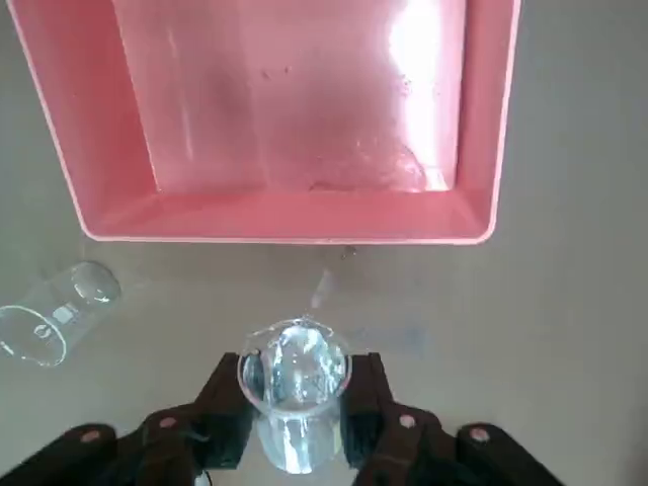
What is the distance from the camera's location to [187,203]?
1.240ft

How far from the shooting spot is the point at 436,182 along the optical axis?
0.36 m

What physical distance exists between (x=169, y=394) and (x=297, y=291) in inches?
10.14

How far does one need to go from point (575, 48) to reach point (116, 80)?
384mm

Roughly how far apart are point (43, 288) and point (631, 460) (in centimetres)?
69.2

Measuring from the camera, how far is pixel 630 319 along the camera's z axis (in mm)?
390

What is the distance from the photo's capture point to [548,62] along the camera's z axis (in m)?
0.31

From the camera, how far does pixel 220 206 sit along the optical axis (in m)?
0.36

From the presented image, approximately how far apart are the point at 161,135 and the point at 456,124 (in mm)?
276

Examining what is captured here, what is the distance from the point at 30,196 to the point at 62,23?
8.93 inches

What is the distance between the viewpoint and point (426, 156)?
1.155 ft

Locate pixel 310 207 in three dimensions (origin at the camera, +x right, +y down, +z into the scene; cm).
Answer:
(-1.5, -3.6, 34.8)

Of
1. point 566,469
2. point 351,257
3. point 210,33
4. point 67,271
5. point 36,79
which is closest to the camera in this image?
point 36,79

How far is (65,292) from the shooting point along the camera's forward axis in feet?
1.44

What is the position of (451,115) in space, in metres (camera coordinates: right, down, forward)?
(0.106, -0.113, 0.335)

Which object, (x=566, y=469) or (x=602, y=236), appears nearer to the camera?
(x=602, y=236)

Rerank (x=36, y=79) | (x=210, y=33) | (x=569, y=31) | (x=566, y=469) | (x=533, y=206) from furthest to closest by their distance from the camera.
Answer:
(x=566, y=469), (x=533, y=206), (x=210, y=33), (x=569, y=31), (x=36, y=79)

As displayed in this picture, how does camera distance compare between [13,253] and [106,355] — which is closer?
[13,253]

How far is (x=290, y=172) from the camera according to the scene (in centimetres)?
37.6

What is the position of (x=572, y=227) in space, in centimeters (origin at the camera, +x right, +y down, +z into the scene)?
(22.8, -1.8, 36.1)

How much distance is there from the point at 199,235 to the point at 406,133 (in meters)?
0.20

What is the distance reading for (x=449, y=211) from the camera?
320 mm

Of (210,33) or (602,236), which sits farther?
(602,236)
